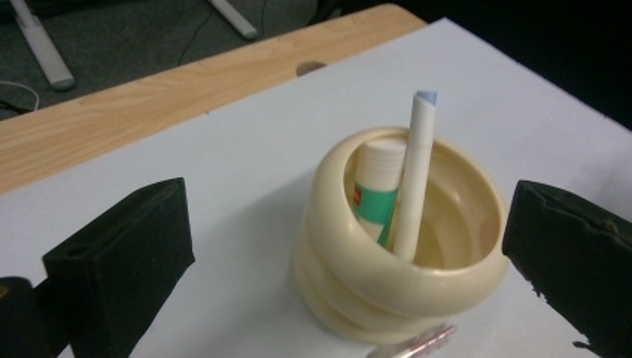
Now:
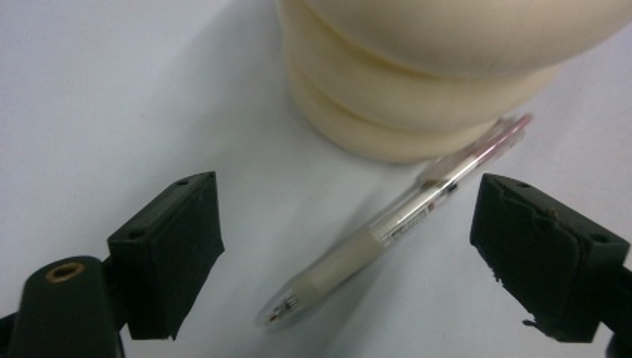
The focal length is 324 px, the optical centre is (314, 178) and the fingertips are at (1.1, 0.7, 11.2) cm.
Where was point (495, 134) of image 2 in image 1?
[427, 336]
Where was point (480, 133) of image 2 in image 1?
[417, 333]
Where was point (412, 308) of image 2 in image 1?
out of view
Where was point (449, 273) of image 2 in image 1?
out of view
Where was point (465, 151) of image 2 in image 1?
[405, 344]
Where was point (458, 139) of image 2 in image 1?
[399, 334]
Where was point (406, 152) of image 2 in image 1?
[363, 337]
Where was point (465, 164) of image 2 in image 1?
[404, 353]
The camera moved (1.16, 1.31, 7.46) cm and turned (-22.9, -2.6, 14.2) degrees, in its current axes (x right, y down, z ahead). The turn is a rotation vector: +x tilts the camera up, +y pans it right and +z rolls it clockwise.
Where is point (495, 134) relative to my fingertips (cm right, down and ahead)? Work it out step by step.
In image 1: (427, 336)
Lens distortion: small
Without the rotation = (427, 336) rotated by (22.9, 2.6, -14.2) degrees = (451, 167)
Disparity in x = 451 − 495 = -44 px
Pixels from centre = 451 − 314 = 137 px
Depth = (focal length × move right − pixels from centre × move ahead) / disparity = (324 × 1.16 − 137 × 7.46) / (-44) = (375.84 − 1022.02) / (-44) = -646.18 / (-44) = 14.7 cm
Right of the camera = (x − centre x) × depth / focal length = (495 − 314) × 14.7 / 324 = 8.2 cm
Down from the camera = (y − centre y) × depth / focal length = (134 − 178) × 14.7 / 324 = -2.0 cm
From the fingertips = (right, down, depth) − fingertips = (8.2, -2.0, 14.7) − (1.1, 0.7, 11.2) = (7.1, -2.7, 3.5) cm
Between the fingers? no
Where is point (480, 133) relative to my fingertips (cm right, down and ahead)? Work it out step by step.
In image 1: (417, 333)
Lens distortion: small
Without the rotation = (417, 333) rotated by (22.9, 2.6, -14.2) degrees = (441, 167)
Disparity in x = 441 − 480 = -39 px
Pixels from centre = 441 − 314 = 127 px
Depth = (focal length × move right − pixels from centre × move ahead) / disparity = (324 × 1.16 − 127 × 7.46) / (-39) = (375.84 − 947.42) / (-39) = -571.58 / (-39) = 14.7 cm
Right of the camera = (x − centre x) × depth / focal length = (480 − 314) × 14.7 / 324 = 7.5 cm
Down from the camera = (y − centre y) × depth / focal length = (133 − 178) × 14.7 / 324 = -2.0 cm
From the fingertips = (right, down, depth) − fingertips = (7.5, -2.0, 14.7) − (1.1, 0.7, 11.2) = (6.4, -2.7, 3.5) cm
Between the fingers? no
